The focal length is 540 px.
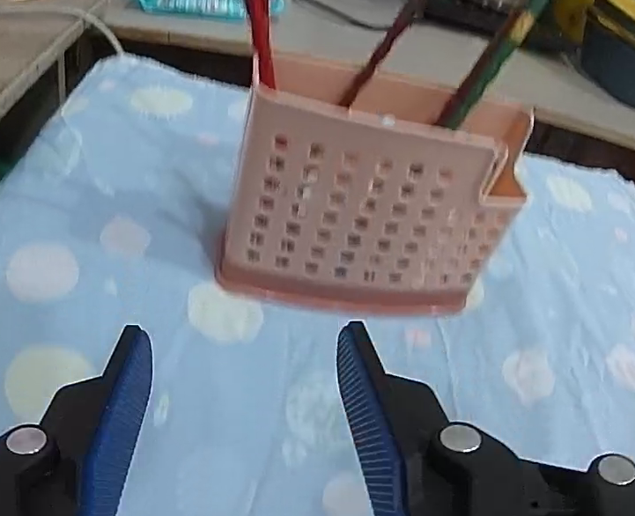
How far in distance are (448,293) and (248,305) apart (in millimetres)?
143

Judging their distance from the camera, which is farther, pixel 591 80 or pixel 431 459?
pixel 591 80

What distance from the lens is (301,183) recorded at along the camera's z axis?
300 millimetres

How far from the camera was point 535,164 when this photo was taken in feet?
1.953

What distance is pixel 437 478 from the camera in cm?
7.8

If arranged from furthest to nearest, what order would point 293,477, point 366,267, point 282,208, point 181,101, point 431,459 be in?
point 181,101, point 366,267, point 282,208, point 293,477, point 431,459

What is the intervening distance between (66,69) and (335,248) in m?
0.481

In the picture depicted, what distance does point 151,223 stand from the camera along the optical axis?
0.377m

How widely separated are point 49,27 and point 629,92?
0.853 metres

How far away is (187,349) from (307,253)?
9.4 centimetres

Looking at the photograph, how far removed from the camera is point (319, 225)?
1.053 feet

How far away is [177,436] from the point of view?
0.277 metres

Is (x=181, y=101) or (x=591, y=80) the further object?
(x=591, y=80)

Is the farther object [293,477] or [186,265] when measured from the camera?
[186,265]

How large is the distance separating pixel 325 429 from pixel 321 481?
0.109 feet

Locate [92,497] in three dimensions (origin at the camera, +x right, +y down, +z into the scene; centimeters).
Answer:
(-3.2, 3.7, 7.0)

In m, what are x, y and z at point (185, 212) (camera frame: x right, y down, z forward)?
(-0.098, -0.033, 0.395)

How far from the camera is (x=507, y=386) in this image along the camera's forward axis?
14.00 inches

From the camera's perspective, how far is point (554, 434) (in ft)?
1.094

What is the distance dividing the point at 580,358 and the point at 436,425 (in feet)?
1.175

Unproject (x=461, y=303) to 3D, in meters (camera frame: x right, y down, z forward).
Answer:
(0.109, 0.035, 0.397)

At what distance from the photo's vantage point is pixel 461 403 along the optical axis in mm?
337

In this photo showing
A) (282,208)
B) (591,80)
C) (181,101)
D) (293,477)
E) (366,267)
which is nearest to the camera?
(293,477)
